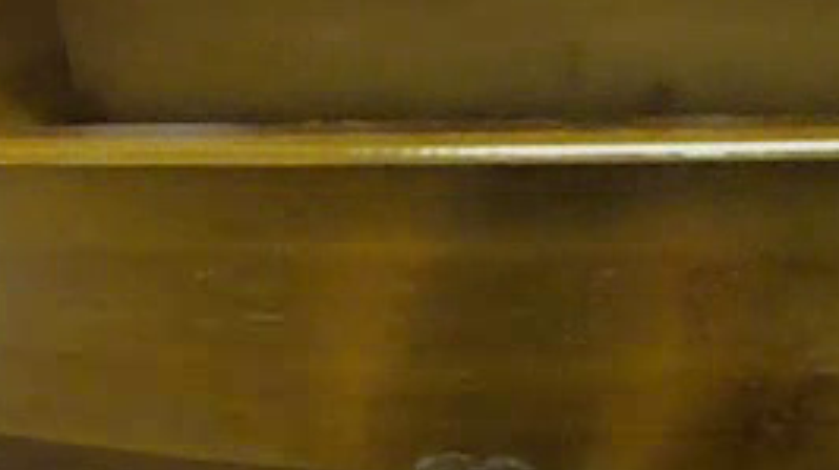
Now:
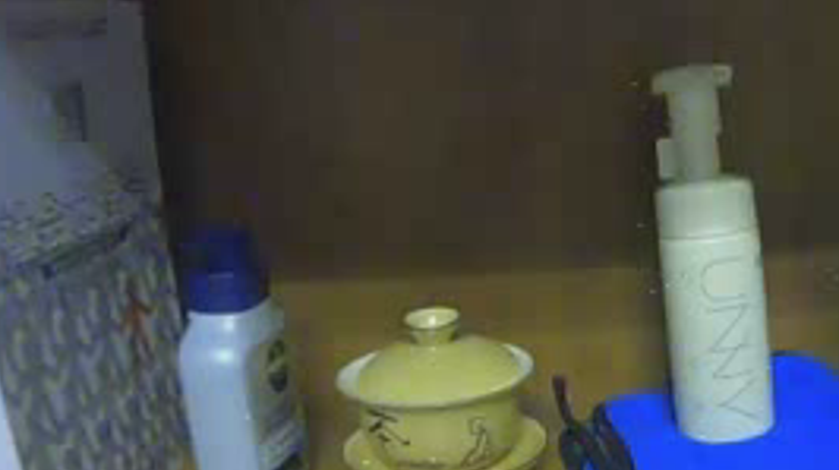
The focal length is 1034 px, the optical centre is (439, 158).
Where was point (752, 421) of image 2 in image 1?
out of view
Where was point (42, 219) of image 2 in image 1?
out of view
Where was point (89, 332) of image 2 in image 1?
out of view
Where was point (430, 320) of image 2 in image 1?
out of view
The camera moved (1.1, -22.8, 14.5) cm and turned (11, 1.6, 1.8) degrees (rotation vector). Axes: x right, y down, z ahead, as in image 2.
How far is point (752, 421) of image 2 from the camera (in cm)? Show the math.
Match in image 1: out of view, so can't triangulate
Depth ≈ 41.1 cm
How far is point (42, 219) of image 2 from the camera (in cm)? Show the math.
Match in image 1: out of view, so can't triangulate
Depth ≈ 35.8 cm
